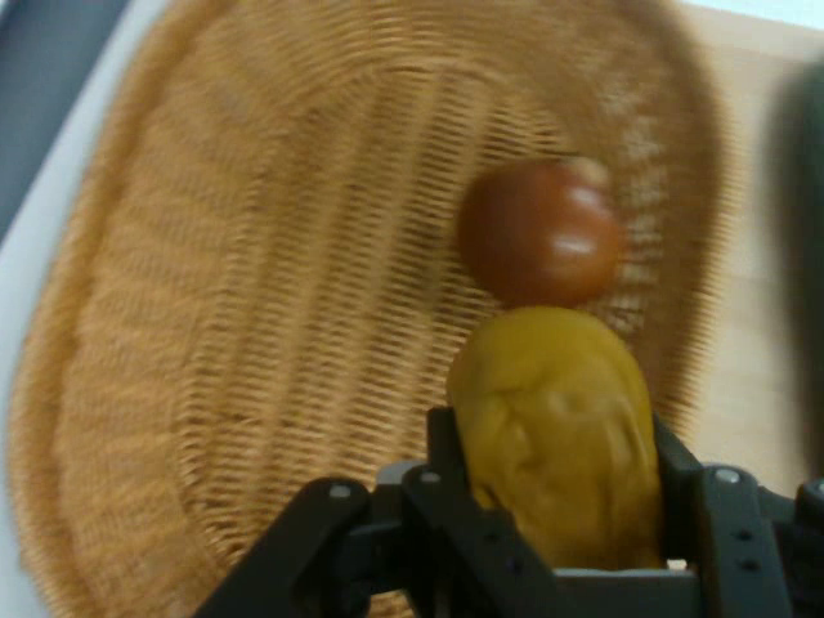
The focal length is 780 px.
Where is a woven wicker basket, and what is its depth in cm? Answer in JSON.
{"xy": [259, 305], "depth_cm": 37.7}
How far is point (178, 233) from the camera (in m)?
0.370
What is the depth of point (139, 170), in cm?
34.6
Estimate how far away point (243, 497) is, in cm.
36.1
